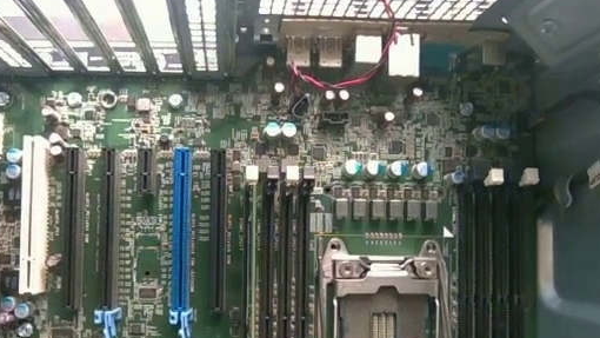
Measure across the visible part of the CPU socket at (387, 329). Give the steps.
Actual span ≈ 7.9 cm
Opposite edges: (315, 329), (450, 329)
Apparent span = 450 - 315 = 135 px
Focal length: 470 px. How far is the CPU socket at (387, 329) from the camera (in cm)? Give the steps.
Depth = focal length × actual span / apparent span = 470 × 7.9 / 135 = 27.5 cm
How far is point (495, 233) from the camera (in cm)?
27.0
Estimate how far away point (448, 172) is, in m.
0.274
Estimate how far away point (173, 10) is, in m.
0.190
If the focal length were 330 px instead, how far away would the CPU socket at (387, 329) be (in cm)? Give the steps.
Depth = focal length × actual span / apparent span = 330 × 7.9 / 135 = 19.3 cm
